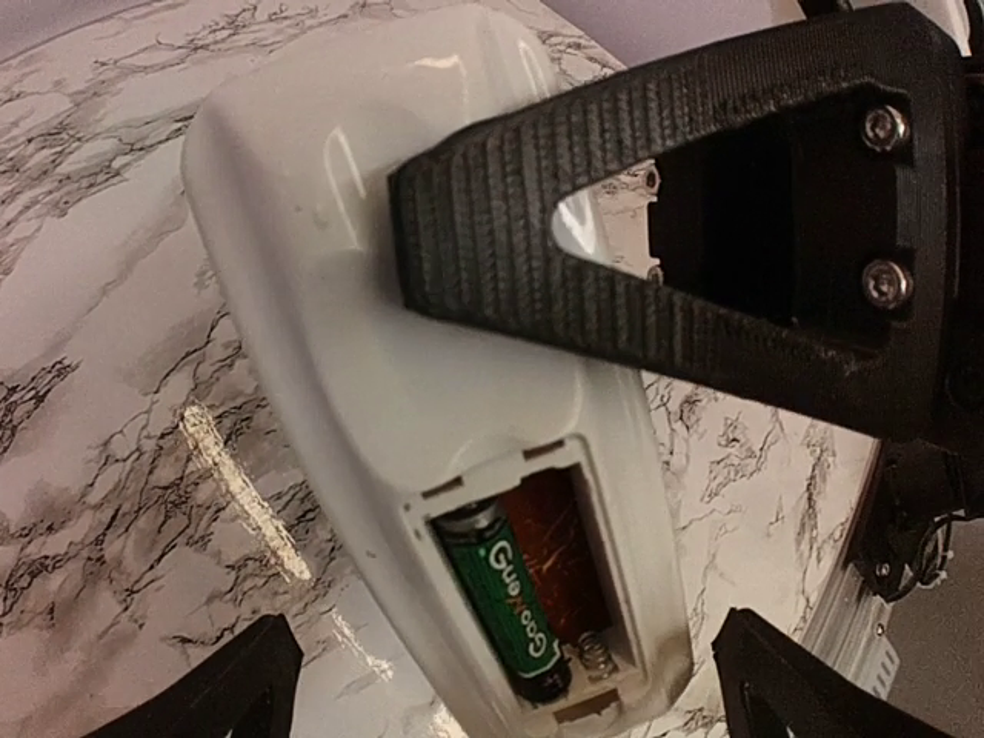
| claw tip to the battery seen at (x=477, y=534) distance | 4.1 cm. |
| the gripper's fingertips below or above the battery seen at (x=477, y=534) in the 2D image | Below. |
